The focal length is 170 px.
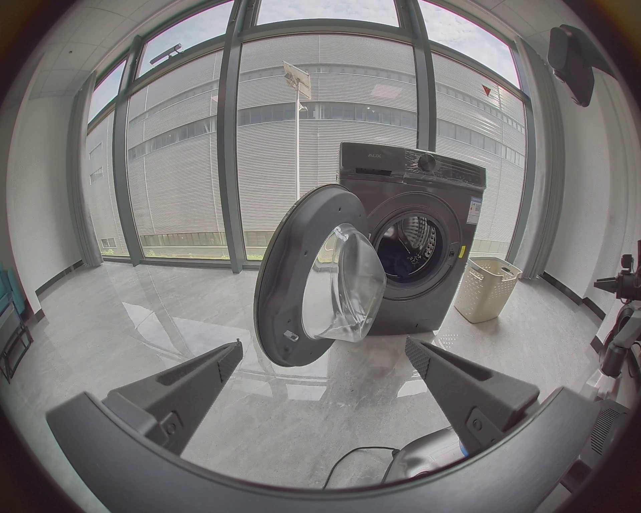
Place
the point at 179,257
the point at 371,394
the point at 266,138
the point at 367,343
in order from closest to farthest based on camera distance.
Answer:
the point at 371,394 < the point at 367,343 < the point at 266,138 < the point at 179,257

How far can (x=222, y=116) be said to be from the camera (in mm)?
900

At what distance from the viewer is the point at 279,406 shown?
1.600ft

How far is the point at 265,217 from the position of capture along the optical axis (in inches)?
53.11

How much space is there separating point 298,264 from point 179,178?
1.693 m

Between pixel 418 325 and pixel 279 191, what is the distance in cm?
126.7

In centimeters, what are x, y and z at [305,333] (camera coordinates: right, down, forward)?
(-3.0, 15.9, 33.6)

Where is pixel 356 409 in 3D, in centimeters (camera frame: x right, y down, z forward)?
(12.8, 54.3, 48.3)

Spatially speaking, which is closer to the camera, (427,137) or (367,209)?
(367,209)

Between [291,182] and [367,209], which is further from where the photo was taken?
[291,182]

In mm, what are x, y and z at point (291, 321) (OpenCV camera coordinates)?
(-48, 113, 289)

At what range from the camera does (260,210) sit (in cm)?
132.8

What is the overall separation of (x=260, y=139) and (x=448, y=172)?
4.031 feet

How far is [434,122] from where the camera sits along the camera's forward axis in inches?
34.69

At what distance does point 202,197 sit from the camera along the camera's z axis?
127.3cm

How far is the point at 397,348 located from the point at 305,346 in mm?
613

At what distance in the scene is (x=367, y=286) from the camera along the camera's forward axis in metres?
0.438

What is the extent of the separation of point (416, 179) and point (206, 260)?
1.748 meters

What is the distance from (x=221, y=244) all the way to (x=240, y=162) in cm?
73.1

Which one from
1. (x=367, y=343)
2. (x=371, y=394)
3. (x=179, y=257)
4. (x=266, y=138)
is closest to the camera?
(x=371, y=394)

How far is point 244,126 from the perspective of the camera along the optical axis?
1060 mm

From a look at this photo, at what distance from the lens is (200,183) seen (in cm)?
122.2

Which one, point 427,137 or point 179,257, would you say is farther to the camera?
point 179,257
